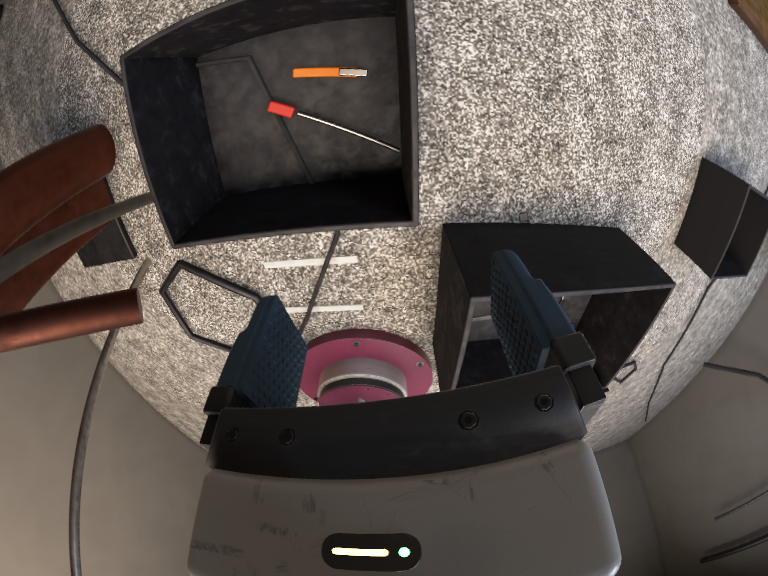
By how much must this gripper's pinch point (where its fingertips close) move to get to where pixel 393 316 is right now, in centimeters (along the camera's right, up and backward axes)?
(2.9, -8.5, -81.0)

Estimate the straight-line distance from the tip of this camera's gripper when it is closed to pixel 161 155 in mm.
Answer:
560

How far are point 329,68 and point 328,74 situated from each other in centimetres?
1.4

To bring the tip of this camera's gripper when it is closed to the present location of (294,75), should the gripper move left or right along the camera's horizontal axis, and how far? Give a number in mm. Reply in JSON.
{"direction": "left", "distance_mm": 191}

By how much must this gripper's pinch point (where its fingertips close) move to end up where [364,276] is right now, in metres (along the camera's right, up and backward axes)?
(-0.059, 0.041, -0.707)

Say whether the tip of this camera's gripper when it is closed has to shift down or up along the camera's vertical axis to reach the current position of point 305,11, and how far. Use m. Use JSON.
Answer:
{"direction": "up", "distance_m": 0.486}

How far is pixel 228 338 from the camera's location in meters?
1.019

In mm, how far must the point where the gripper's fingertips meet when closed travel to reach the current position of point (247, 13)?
505

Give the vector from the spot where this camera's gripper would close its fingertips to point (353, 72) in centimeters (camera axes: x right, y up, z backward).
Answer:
(-6.5, 45.2, -34.8)

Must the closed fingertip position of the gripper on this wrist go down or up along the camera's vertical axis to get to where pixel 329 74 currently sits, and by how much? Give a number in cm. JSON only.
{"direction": "up", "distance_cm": 45.3}

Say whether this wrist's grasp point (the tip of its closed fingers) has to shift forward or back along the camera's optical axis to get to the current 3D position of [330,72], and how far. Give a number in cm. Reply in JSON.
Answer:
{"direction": "forward", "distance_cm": 34.7}

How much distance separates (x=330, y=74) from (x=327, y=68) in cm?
1.6

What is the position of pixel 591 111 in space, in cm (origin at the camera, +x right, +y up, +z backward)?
(53.2, 45.2, -50.8)

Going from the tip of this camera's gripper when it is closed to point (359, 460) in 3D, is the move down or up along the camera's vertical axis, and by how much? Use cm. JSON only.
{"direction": "down", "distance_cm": 2.9}

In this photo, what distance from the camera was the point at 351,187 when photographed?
593 millimetres

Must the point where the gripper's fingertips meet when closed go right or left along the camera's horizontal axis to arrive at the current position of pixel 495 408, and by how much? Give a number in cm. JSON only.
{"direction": "right", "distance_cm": 2.3}

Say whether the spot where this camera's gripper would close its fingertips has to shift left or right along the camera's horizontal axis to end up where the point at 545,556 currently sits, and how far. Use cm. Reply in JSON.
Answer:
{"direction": "right", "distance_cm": 2.6}

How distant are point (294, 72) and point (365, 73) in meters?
0.152

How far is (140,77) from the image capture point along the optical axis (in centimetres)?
27.9

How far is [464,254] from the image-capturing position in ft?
1.986
